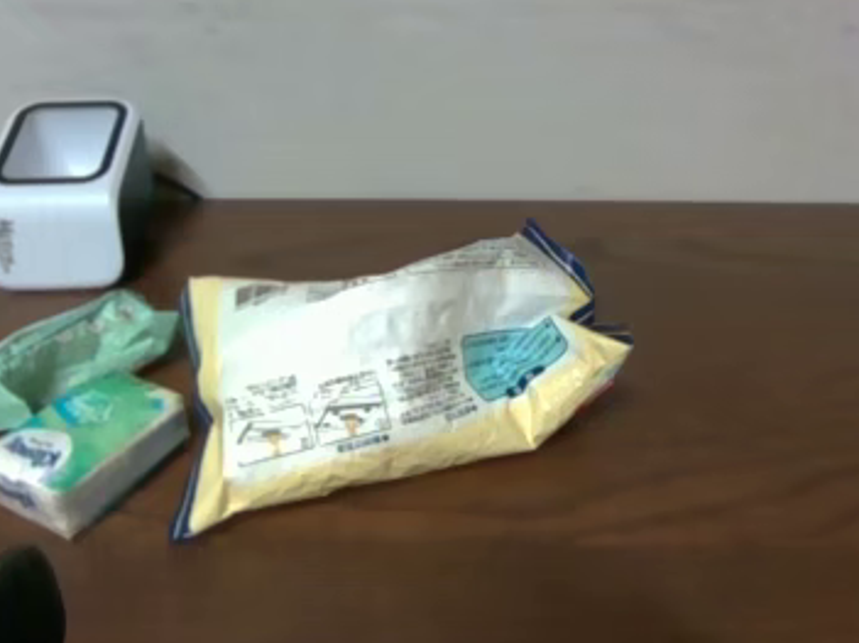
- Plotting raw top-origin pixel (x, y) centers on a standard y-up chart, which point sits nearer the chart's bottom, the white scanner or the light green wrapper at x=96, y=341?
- the white scanner
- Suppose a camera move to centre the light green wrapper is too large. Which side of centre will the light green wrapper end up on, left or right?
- right
